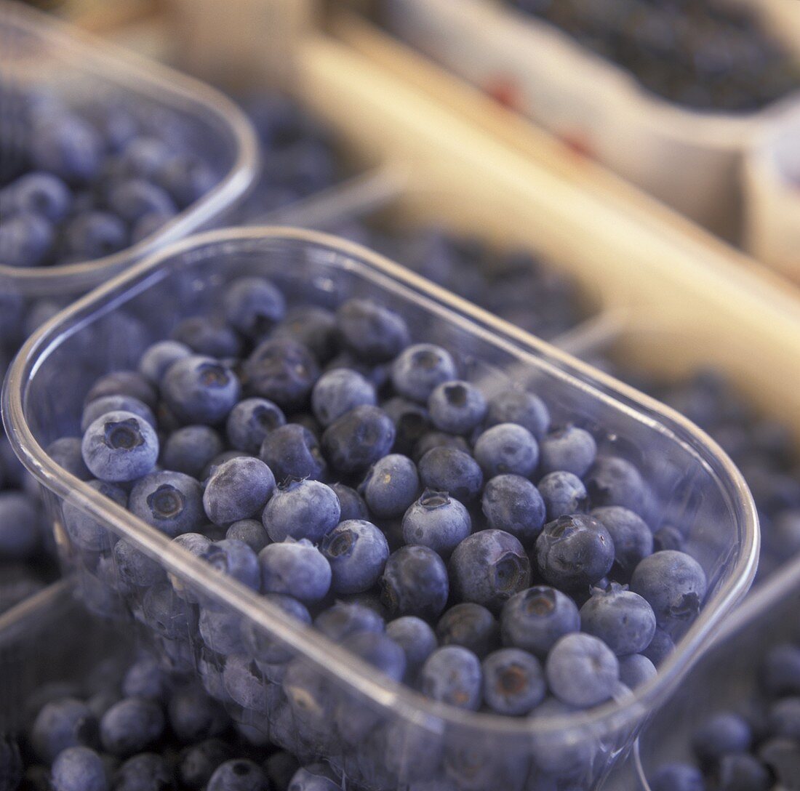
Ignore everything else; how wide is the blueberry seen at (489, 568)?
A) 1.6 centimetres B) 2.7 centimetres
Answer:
A) 1.6 centimetres
